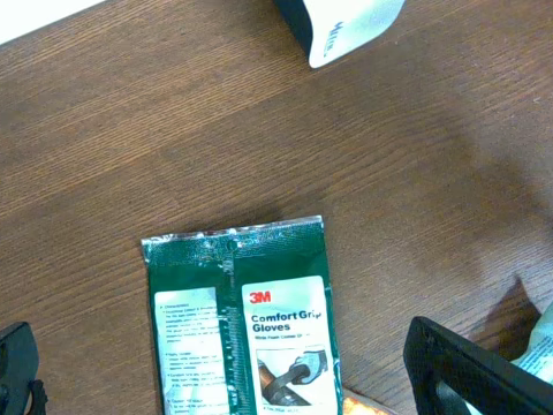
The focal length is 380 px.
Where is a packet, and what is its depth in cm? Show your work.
Location: (239, 278)
Opposite edges: (154, 336), (331, 315)
Size in pixels = √((331 - 154)² + (336 - 315)²) = 178 px
Real size ≈ 13.4 cm
Distance from the camera = focal length × real size / size in pixels = 380 × 13.4 / 178 = 28.6 cm
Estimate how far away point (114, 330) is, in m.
0.30
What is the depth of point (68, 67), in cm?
33.2
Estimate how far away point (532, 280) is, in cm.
30.5
